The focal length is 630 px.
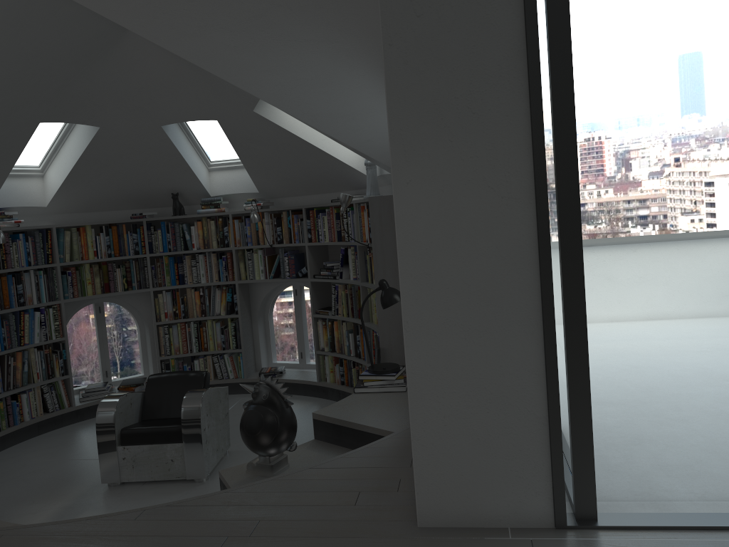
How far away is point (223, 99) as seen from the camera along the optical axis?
223 inches

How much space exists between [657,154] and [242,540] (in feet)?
55.7

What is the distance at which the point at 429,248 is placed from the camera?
2389mm

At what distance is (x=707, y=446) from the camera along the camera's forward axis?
9.93ft

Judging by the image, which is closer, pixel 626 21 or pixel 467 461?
pixel 467 461

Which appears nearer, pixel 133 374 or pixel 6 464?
pixel 6 464

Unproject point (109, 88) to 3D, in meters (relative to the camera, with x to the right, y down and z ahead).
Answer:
(-2.23, -1.46, 5.54)

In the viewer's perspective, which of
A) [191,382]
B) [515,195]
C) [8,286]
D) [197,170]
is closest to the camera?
[515,195]

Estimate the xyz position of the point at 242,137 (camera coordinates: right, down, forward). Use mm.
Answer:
(-1201, -1148, 6208)

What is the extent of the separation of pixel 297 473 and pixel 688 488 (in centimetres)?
175

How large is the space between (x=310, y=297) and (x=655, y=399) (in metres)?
3.73

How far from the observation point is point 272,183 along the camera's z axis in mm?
6903

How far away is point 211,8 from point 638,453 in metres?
2.91

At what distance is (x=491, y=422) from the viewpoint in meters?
2.40

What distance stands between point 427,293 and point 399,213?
0.32m

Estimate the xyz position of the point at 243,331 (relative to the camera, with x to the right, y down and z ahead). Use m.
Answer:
(-1.36, 0.87, 7.11)

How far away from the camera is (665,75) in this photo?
1652cm

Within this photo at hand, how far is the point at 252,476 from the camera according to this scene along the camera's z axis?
352 cm

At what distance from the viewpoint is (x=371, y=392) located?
4.36m

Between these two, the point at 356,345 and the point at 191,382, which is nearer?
the point at 191,382

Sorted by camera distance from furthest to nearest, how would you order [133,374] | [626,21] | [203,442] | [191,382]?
[133,374], [626,21], [191,382], [203,442]

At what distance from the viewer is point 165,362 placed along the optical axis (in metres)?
7.08

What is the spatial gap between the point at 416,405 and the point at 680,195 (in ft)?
54.0
